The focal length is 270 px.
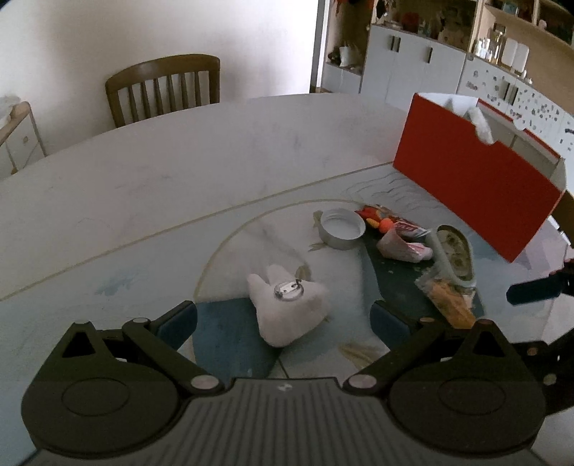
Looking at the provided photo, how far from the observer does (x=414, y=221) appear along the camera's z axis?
0.867 feet

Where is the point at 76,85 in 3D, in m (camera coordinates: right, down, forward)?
(-0.790, -0.588, 0.664)

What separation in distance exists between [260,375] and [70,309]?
0.547 feet

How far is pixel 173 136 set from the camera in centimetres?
36.3

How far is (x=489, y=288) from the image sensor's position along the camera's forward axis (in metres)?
0.208

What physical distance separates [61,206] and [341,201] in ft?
1.117

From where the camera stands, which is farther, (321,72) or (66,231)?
(321,72)

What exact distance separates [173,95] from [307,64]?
2.197 ft

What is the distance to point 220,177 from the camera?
29.5 cm

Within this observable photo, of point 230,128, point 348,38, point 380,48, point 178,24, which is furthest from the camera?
point 348,38

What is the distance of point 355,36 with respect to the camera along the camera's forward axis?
7.317ft

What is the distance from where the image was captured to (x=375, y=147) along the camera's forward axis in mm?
376

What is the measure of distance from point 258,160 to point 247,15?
3.207 feet

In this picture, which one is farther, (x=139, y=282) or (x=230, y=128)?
(x=230, y=128)

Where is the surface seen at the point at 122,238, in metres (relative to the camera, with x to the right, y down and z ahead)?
(-0.154, -0.001, 0.224)

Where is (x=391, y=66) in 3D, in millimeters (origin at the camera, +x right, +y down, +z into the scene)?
(952, -1529, 1883)

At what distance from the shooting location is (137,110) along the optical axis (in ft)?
2.885

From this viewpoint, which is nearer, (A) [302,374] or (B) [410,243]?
(A) [302,374]

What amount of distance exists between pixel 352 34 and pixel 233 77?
7.274ft

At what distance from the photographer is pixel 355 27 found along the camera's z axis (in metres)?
2.169

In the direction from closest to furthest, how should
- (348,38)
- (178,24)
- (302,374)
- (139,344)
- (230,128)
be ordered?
(139,344)
(302,374)
(230,128)
(178,24)
(348,38)

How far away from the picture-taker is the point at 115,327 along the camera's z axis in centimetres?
16.5

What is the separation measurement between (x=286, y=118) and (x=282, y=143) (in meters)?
0.096
